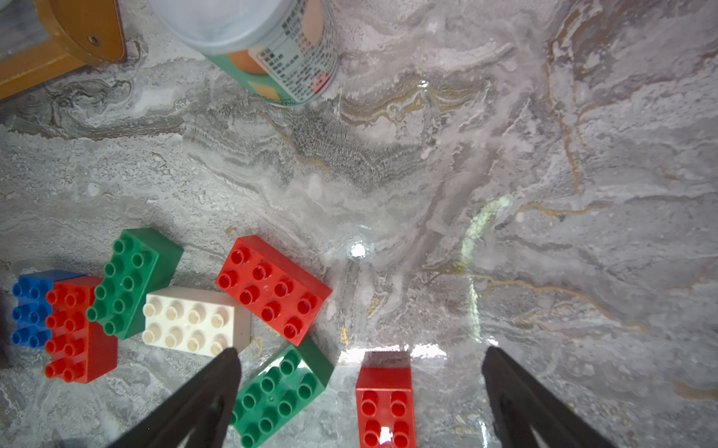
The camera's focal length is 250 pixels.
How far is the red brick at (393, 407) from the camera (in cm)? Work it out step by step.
True size ≈ 3.1 cm
Endpoints: (357, 410), (413, 406)
Size in the image = sqrt((413 - 357)^2 + (410 - 406)^2) = 56 px
Depth = focal length * true size / size in the image = 250 * 3.1 / 56 = 13.8 cm
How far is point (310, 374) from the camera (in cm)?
14.7
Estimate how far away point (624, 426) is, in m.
0.14
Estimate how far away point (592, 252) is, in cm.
13.8
